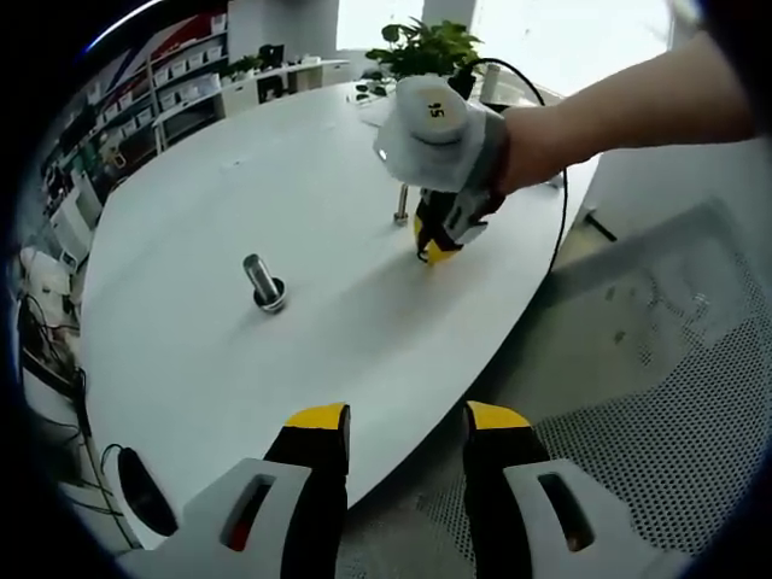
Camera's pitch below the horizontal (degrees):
56
